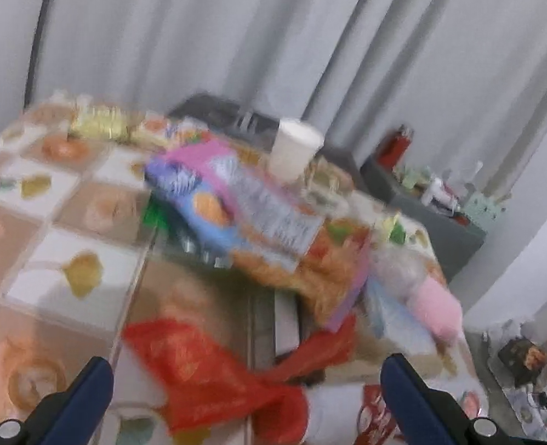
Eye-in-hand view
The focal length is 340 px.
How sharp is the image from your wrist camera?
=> The image is soft and blurry, with smeared fine details.
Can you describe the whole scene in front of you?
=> You are looking at a jumbled pile of colourful wrappers and other items on a surface with a patterned, checkered covering. Pale grey curtains hang behind it, and there are grey containers towards the back and right. Two dark, rounded gripper tips show at the bottom of your view.
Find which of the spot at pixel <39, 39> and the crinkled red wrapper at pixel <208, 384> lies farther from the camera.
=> the spot at pixel <39, 39>
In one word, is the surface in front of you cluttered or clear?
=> Cluttered
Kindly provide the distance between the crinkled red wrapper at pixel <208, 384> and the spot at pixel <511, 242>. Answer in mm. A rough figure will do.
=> 1510 millimetres
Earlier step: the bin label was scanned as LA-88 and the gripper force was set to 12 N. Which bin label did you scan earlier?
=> The bin label you scanned was LA-88.
